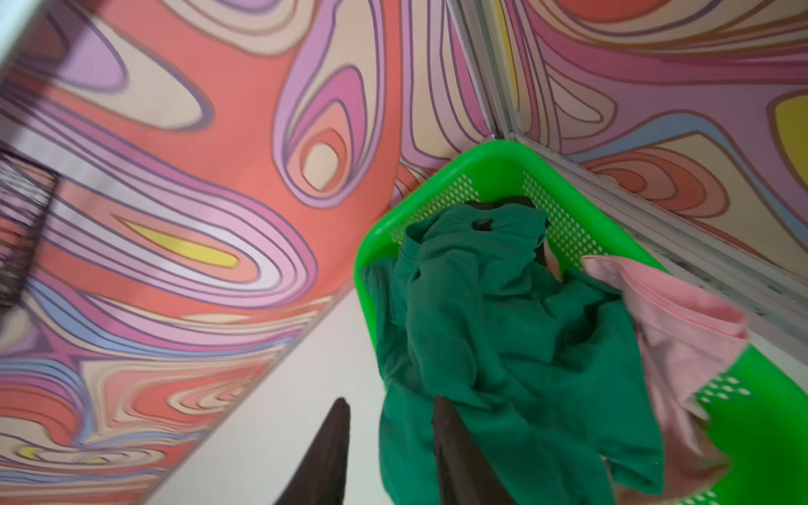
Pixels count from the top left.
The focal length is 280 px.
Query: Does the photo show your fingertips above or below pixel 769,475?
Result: Above.
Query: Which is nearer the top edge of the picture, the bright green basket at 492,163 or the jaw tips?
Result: The bright green basket at 492,163.
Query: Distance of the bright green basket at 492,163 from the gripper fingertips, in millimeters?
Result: 339 mm.
